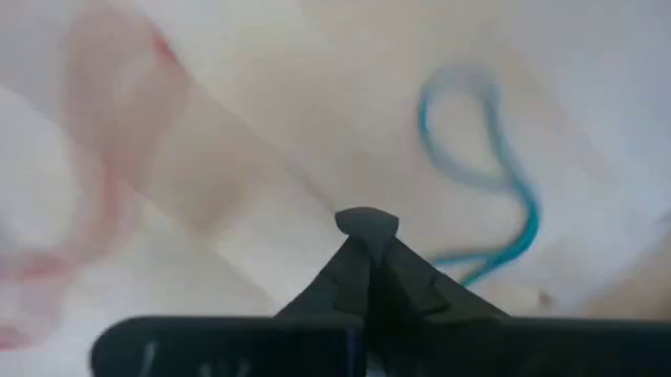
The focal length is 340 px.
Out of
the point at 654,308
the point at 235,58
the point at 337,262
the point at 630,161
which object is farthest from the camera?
the point at 654,308

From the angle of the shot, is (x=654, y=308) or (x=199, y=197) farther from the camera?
(x=654, y=308)

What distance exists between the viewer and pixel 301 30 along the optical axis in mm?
124

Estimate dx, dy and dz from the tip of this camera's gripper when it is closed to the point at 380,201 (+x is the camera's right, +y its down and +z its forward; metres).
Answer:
(0.008, -0.013, 0.035)

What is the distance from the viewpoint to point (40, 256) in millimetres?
140

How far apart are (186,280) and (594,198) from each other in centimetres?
18.4

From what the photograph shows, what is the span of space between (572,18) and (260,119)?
126 mm

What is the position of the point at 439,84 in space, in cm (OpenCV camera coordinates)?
(4.1, -4.0, 13.3)

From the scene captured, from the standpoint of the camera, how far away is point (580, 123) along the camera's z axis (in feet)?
0.461

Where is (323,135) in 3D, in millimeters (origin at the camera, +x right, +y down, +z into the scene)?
(-5, -21, 135)

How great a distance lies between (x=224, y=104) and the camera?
0.129m

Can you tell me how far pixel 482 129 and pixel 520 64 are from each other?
0.092ft

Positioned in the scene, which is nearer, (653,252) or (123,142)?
(123,142)

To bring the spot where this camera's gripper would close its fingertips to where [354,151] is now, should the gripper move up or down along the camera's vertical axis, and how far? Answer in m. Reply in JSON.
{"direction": "up", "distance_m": 0.033}

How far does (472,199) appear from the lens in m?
0.147

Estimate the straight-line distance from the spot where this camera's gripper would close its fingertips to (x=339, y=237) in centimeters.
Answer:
3.9

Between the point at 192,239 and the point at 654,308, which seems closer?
the point at 192,239

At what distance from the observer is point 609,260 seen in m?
0.160

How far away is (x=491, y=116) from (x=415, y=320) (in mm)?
105

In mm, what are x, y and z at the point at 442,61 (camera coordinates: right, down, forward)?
(41, -49, 130)

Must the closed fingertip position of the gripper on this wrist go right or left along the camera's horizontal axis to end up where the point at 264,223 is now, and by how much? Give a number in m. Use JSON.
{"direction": "left", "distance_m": 0.040}

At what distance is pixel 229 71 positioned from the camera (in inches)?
4.96

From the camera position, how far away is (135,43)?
12.1 centimetres

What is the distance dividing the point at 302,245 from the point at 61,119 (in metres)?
0.104

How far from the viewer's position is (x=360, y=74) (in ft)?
0.425

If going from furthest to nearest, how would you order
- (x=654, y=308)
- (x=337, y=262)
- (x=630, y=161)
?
(x=654, y=308), (x=630, y=161), (x=337, y=262)

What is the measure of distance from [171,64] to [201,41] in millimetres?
14
